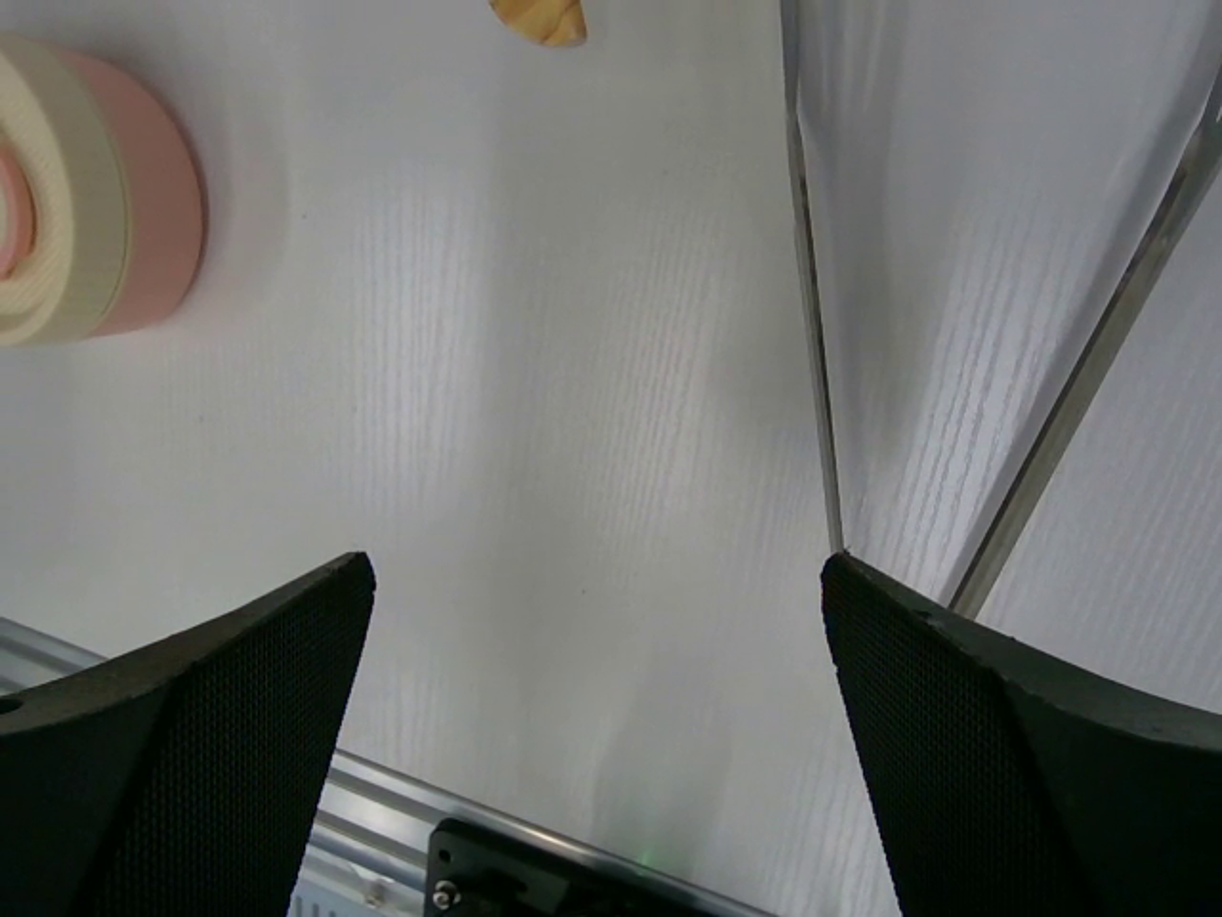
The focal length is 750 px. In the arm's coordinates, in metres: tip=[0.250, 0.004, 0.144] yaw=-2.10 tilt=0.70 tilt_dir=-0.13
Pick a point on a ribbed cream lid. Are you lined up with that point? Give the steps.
Ribbed cream lid: at (58, 297)
Going straight down, the gripper lands at: (710, 438)
Error right in the image ≈ -0.235 m
Error up in the image ≈ 0.049 m
Image right, in the arm's axes = (cos(yaw), sin(yaw)) = (cos(-2.10), sin(-2.10)) = (-0.505, -0.863)
Image up, in the arm's axes = (-sin(yaw), cos(yaw)) = (0.863, -0.505)
Move = error right × image right + error up × image up = -0.235 × (-0.505, -0.863) + 0.049 × (0.863, -0.505) = (0.161, 0.178) m
New position = tip + move = (0.250, 0.004) + (0.161, 0.178) = (0.411, 0.182) m
Distance to move = √(0.161² + 0.178²) = 0.240 m
Lined up (within 0.02 m)? 0.240 ≥ 0.02, so no
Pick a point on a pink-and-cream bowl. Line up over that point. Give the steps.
Pink-and-cream bowl: at (100, 182)
Going straight down, the gripper lands at: (710, 438)
Error right in the image ≈ -0.215 m
Error up in the image ≈ 0.090 m
Image right, in the arm's axes = (cos(yaw), sin(yaw)) = (cos(-2.10), sin(-2.10)) = (-0.505, -0.863)
Image up, in the arm's axes = (-sin(yaw), cos(yaw)) = (0.863, -0.505)
Move = error right × image right + error up × image up = -0.215 × (-0.505, -0.863) + 0.090 × (0.863, -0.505) = (0.186, 0.140) m
New position = tip + move = (0.250, 0.004) + (0.186, 0.140) = (0.436, 0.144) m
Distance to move = √(0.186² + 0.140²) = 0.233 m
Already lined up (within 0.02 m)? 0.233 ≥ 0.02, so no
